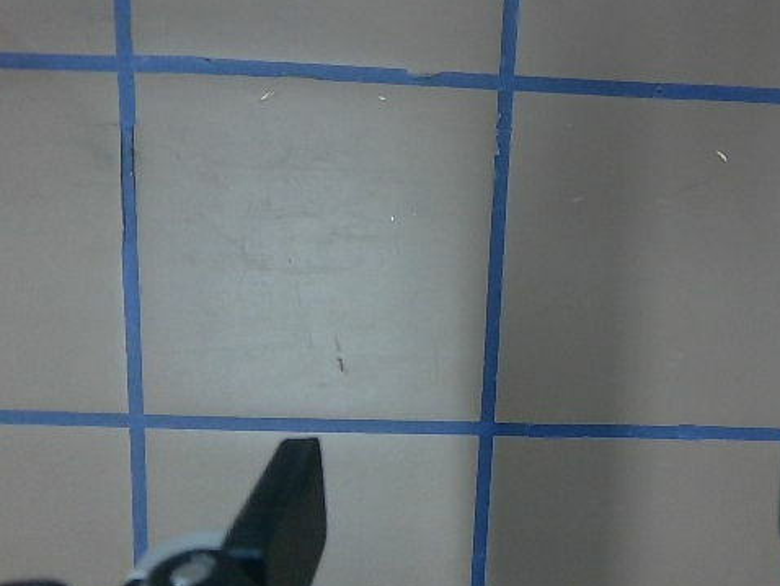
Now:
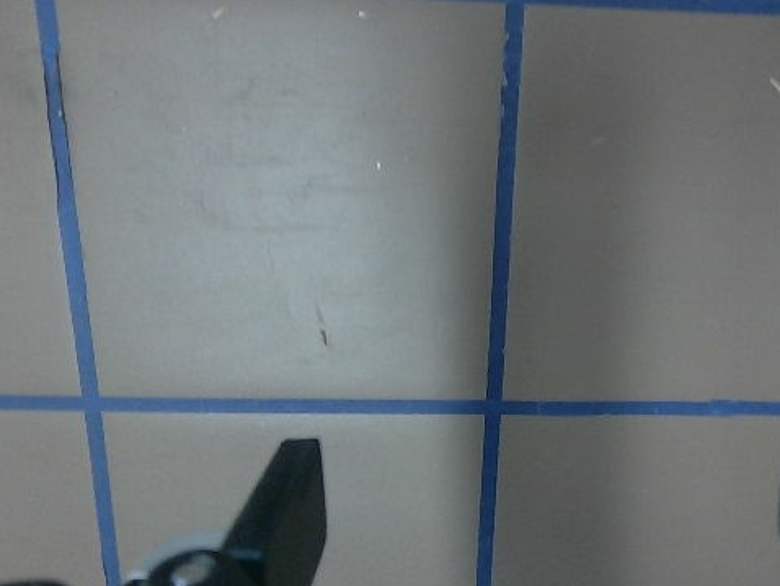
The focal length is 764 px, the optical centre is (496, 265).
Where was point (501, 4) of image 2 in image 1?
[495, 91]
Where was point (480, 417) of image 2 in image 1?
[475, 437]
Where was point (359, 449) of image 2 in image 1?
[369, 467]
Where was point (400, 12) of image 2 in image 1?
[412, 95]
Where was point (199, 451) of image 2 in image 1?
[229, 466]
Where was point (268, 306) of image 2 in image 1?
[295, 337]
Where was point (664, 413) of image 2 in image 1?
[636, 438]
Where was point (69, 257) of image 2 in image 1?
[130, 293]
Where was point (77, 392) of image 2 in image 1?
[125, 410]
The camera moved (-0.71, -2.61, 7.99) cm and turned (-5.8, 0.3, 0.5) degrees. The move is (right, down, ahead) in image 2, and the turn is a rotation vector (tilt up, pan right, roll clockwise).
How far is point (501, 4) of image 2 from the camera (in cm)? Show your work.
In image 1: (495, 91)
Lens distortion: small
Without the rotation = (495, 91) rotated by (5.8, -0.3, -0.5) degrees = (489, 7)
Parallax in x = 489 - 501 = -12 px
Pixels from centre = 489 - 496 = -7 px
Depth = (focal length · move right - pixels from centre · move ahead) / parallax = (764 · (-0.71) - (-7) · 7.99) / (-12) = (-542.44 - (-55.93)) / (-12) = -486.51 / (-12) = 40.5 cm
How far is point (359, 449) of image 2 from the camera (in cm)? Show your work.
In image 1: (369, 467)
Lens distortion: small
Without the rotation = (369, 467) rotated by (5.8, -0.3, -0.5) degrees = (369, 387)
Parallax in y = 387 - 449 = -62 px
Pixels from centre = 387 - 265 = 122 px
Depth = (focal length · move down - pixels from centre · move ahead) / parallax = (764 · (-2.61) - 122 · 7.99) / (-62) = (-1994.04 - 974.78) / (-62) = -2968.82 / (-62) = 47.9 cm
